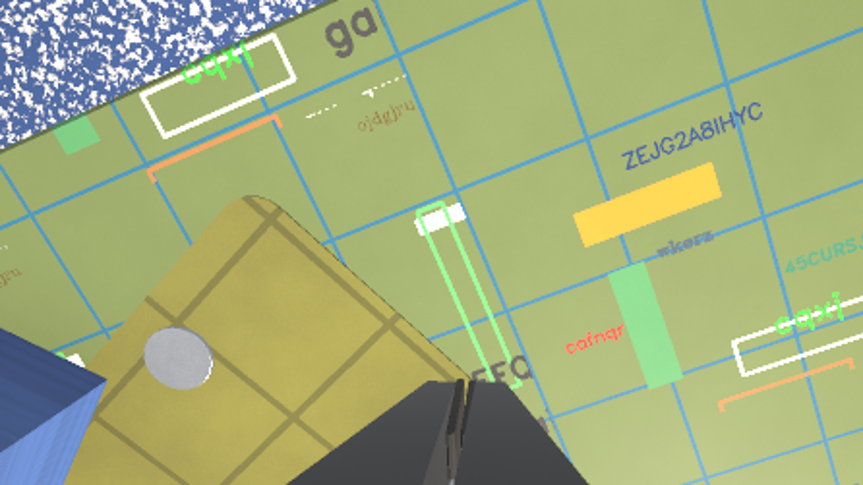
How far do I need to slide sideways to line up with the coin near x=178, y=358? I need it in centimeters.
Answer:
left by 11.7 centimeters
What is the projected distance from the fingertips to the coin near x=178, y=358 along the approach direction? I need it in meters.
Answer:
0.078 meters
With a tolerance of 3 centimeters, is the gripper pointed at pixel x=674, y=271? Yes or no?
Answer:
no
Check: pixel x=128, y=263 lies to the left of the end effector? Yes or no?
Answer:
yes
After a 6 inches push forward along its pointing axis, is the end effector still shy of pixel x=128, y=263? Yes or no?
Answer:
no
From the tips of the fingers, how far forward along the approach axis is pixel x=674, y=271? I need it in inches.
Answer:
3.3 inches
